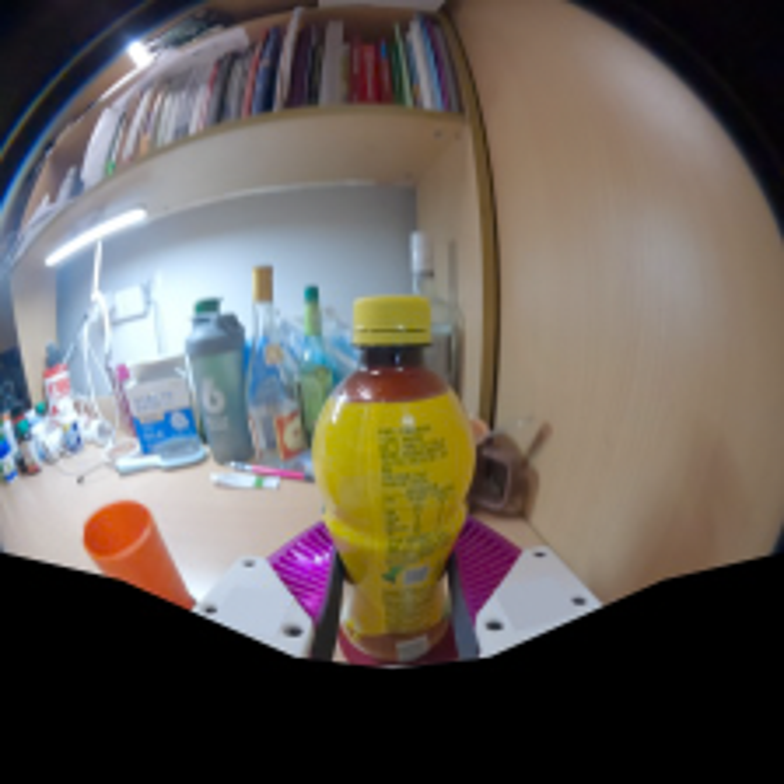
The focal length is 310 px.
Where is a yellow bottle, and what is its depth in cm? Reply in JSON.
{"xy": [393, 446], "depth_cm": 8.1}
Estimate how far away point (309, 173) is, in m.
0.415
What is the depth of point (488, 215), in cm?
28.6
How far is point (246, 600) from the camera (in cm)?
6.6
